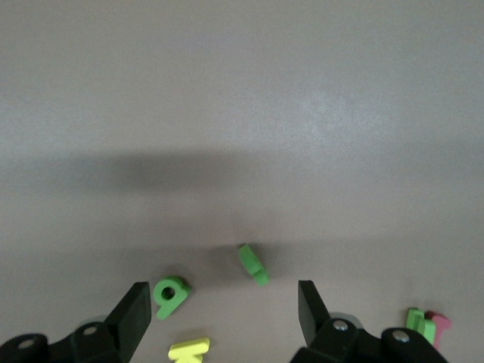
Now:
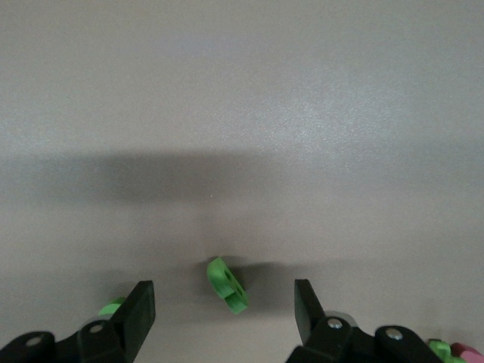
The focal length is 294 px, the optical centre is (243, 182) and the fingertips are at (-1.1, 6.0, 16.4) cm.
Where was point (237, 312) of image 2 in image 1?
[262, 284]
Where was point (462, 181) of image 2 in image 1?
[446, 174]
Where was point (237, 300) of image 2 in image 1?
[262, 275]
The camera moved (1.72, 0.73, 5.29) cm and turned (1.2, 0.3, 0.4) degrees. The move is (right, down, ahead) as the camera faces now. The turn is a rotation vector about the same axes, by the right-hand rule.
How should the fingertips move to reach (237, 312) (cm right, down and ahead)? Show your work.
Match in image 1: (262, 284)
Lens distortion: small
With the camera's turn undone = (262, 284) rotated by (-1.2, -0.3, -0.4) degrees = (261, 291)
Shift in x = 261 - 237 = 24 px
Pixels from centre = 261 - 243 = 18 px
Depth = (focal length × move right - pixels from centre × move ahead) / shift = (294 × 1.72 - 18 × 5.29) / 24 = (505.68 - 95.22) / 24 = 410.46 / 24 = 17.1 cm
Right of the camera = (x - centre x) × depth / focal length = (237 - 243) × 17.1 / 294 = -0.3 cm
Down from the camera = (y - centre y) × depth / focal length = (312 - 182) × 17.1 / 294 = 7.6 cm
From the fingertips = (right, down, depth) - fingertips = (-0.3, 7.6, 17.1) - (-1.1, 6.0, 16.4) = (0.8, 1.6, 0.7) cm
Is that point where the fingertips would close? maybe
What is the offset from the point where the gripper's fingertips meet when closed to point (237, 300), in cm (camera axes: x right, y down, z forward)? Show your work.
Match in image 1: (262, 275)
Lens distortion: small
With the camera's turn undone = (262, 275) rotated by (-1.2, -0.3, -0.4) degrees = (261, 282)
Shift in x = 261 - 237 = 24 px
Pixels from centre = 261 - 243 = 18 px
Depth = (focal length × move right - pixels from centre × move ahead) / shift = (294 × 1.72 - 18 × 5.29) / 24 = (505.68 - 95.22) / 24 = 410.46 / 24 = 17.1 cm
Right of the camera = (x - centre x) × depth / focal length = (237 - 243) × 17.1 / 294 = -0.3 cm
Down from the camera = (y - centre y) × depth / focal length = (300 - 182) × 17.1 / 294 = 6.9 cm
From the fingertips = (right, down, depth) - fingertips = (-0.3, 6.9, 17.1) - (-1.1, 6.0, 16.4) = (0.8, 0.9, 0.7) cm
Is that point where the fingertips would close? maybe
